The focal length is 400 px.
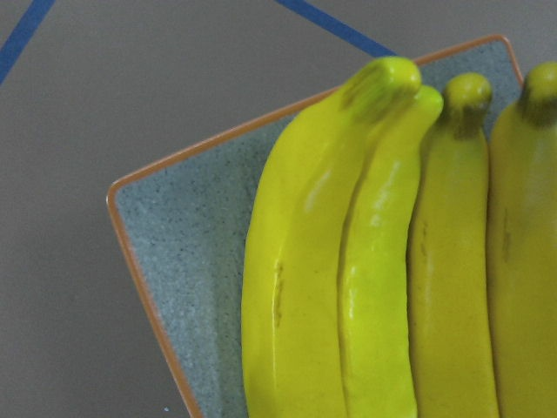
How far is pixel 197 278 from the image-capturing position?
0.557ft

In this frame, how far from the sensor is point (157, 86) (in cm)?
23.3

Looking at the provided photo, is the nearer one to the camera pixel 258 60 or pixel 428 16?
pixel 258 60

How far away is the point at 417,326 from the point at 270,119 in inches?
4.13

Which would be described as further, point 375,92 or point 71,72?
point 71,72

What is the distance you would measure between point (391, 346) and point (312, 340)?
3.3 cm

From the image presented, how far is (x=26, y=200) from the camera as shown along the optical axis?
0.22 meters

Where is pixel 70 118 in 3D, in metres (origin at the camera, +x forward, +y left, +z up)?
(0.224, 0.116, 0.051)

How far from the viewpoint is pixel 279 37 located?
0.811 feet

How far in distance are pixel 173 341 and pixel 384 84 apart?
0.13m

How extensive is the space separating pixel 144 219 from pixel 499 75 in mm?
184

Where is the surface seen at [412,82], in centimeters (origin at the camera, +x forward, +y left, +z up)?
(12.6, -4.2, 4.0)

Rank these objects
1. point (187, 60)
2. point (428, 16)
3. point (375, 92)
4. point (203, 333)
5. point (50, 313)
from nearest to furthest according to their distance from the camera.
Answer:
point (375, 92) → point (203, 333) → point (50, 313) → point (187, 60) → point (428, 16)

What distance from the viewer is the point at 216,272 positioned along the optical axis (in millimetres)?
171

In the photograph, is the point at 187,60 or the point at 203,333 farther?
the point at 187,60

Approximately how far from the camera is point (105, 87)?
0.749 ft

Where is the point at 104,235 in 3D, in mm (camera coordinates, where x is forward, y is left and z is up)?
(222, 96, -14)

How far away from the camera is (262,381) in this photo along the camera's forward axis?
132 millimetres

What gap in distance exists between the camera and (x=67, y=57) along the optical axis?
0.23m

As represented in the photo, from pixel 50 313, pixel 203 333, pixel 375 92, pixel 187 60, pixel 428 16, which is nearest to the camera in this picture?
pixel 375 92

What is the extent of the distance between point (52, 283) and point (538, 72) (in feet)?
0.79

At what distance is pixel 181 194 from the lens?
0.561 ft
